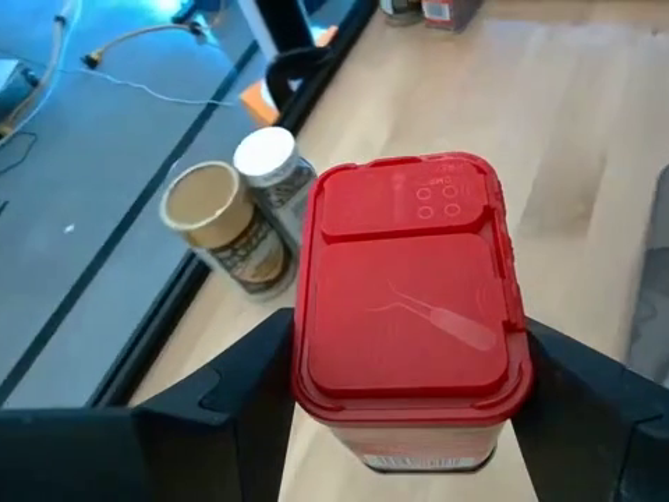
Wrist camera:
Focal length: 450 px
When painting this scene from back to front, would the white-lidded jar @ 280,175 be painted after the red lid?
No
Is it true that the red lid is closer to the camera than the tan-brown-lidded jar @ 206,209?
Yes
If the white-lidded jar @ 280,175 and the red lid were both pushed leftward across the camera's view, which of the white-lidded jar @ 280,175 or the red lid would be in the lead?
The white-lidded jar
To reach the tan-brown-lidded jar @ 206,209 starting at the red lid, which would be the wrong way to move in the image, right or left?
Right
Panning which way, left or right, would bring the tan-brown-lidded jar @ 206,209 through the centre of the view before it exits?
Left
